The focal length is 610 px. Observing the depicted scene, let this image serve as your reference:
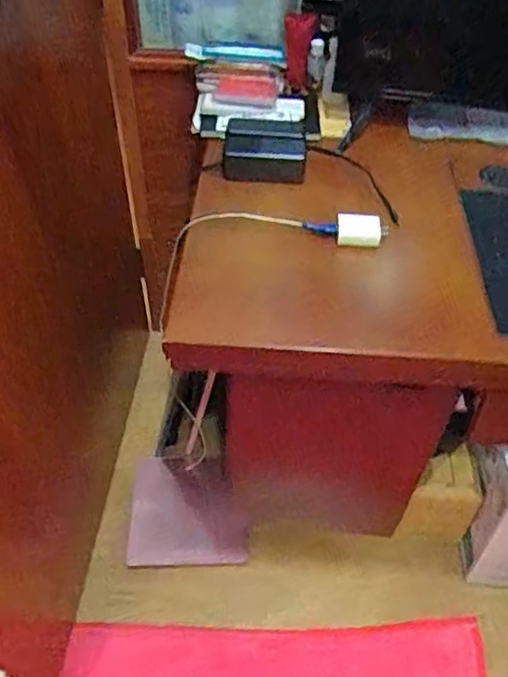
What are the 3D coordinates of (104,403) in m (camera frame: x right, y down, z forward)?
(-0.352, 0.151, 1.459)

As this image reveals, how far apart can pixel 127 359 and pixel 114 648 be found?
0.64 metres

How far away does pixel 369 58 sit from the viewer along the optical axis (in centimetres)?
100.1

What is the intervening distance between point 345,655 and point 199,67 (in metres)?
1.10

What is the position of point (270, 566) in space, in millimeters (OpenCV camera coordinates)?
(33, 463, 1268)

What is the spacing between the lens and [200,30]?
1144 mm

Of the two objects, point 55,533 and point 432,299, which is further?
point 55,533

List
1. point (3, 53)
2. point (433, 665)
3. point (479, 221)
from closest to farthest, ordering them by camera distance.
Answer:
point (3, 53)
point (479, 221)
point (433, 665)

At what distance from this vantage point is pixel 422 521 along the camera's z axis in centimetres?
120.1

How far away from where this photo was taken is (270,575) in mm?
1259

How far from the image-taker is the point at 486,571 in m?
1.18

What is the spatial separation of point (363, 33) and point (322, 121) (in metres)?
0.15

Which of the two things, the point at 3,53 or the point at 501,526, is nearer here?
the point at 3,53

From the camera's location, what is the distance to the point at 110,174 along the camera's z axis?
119.5 centimetres

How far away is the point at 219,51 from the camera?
3.501 ft

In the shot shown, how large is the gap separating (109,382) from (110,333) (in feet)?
0.39

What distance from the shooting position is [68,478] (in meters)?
1.24

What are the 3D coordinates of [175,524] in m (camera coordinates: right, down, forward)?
(-0.167, 0.395, 1.329)

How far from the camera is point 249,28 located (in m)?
1.14

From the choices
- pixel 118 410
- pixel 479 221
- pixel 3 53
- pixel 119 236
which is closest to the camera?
pixel 3 53

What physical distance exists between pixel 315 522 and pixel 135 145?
0.87m

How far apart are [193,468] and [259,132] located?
2.445 ft

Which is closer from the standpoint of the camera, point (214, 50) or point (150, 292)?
point (214, 50)
